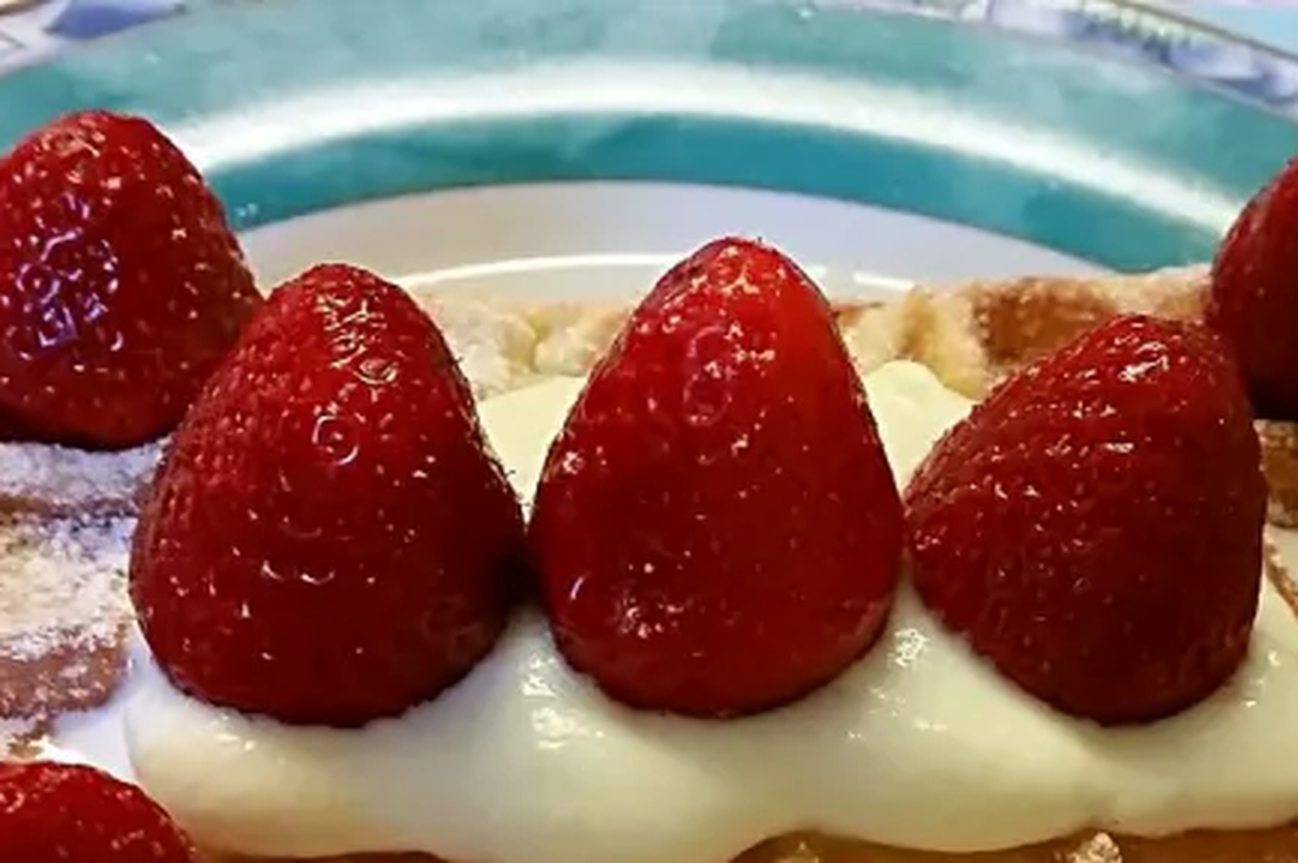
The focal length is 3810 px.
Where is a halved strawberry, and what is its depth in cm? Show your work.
Position in the image: (717, 498)
Opposite edges: (699, 714), (741, 241)
Size in pixels = sqrt((741 - 699)^2 + (714 - 241)^2) = 475 px
True size: about 3.7 cm
Depth = focal length * true size / size in pixels = 3810 * 3.7 / 475 = 29.7 cm
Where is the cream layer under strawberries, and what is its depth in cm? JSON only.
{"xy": [726, 777], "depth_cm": 30.1}
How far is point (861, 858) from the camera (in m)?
0.31
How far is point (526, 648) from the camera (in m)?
0.30
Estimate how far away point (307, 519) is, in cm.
29.0
